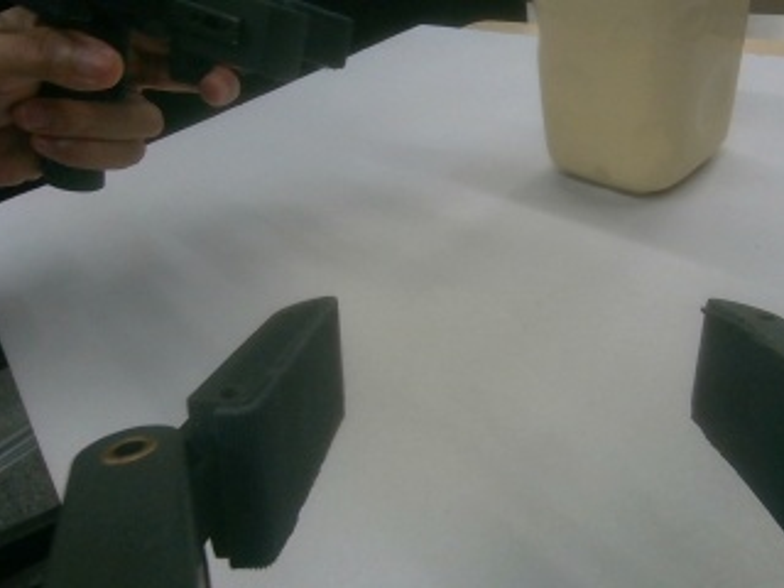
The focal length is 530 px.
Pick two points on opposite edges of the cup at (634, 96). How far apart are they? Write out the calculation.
Real span ≈ 9.8 cm
Edge pixels: (542, 96), (733, 96)
Apparent span = 733 - 542 = 191 px
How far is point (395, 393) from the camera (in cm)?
20.9
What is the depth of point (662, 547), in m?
0.150
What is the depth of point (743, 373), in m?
0.085
